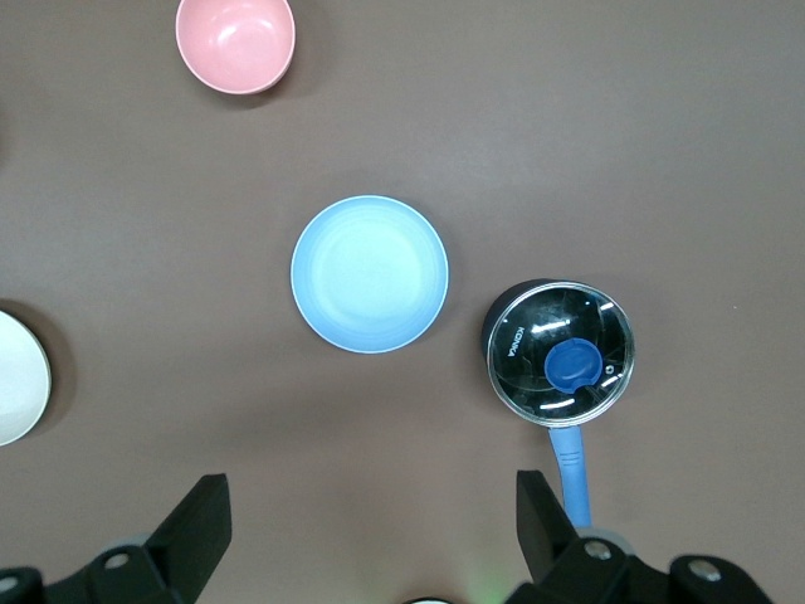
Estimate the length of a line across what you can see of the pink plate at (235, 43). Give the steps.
True size: about 13.2 cm
Edge pixels: (179, 47), (293, 47)
Apparent size = 293 - 179 = 114 px
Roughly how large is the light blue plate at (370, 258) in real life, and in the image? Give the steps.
True size: about 19.7 cm
Edge pixels: (299, 309), (439, 239)
Apparent size = sqrt((439 - 299)^2 + (309 - 239)^2) = 157 px
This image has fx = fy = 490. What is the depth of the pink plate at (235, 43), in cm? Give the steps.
Depth = focal length * true size / apparent size = 490 * 13.2 / 114 = 56.7 cm
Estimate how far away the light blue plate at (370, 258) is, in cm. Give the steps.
Depth = focal length * true size / apparent size = 490 * 19.7 / 157 = 61.5 cm
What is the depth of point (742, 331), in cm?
63.8
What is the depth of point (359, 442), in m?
0.666
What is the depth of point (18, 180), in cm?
62.9
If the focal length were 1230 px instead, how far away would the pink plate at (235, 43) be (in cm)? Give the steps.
Depth = focal length * true size / apparent size = 1230 * 13.2 / 114 = 142.4 cm
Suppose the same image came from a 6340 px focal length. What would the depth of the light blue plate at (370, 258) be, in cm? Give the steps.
Depth = focal length * true size / apparent size = 6340 * 19.7 / 157 = 795.5 cm
